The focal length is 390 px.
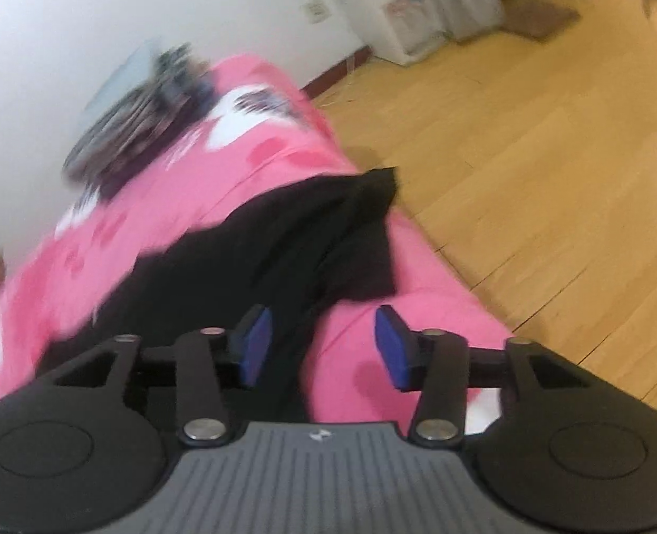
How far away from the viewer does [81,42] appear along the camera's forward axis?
3.315 feet

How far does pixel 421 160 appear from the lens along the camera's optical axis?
3.471 ft

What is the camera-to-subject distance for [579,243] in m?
0.687

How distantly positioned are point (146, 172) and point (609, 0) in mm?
1748

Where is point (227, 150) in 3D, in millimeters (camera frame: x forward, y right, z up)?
(434, -117, 134)

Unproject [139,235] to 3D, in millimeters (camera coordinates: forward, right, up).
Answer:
(437, -227, 35)

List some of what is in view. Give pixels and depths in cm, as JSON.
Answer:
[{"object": "light wooden plank floor", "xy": [551, 160], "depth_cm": 82.6}]

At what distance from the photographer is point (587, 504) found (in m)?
0.038

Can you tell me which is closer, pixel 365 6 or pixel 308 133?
pixel 308 133

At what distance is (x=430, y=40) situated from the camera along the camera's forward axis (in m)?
1.294

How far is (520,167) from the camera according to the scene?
86.4cm

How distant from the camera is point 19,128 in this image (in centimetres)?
108.0

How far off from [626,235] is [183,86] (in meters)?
0.851

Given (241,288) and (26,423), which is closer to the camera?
(26,423)

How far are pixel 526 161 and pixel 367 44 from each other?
92.4cm

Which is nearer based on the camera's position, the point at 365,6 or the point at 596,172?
the point at 596,172

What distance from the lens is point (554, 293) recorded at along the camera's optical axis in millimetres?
668

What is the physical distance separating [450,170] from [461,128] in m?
0.170
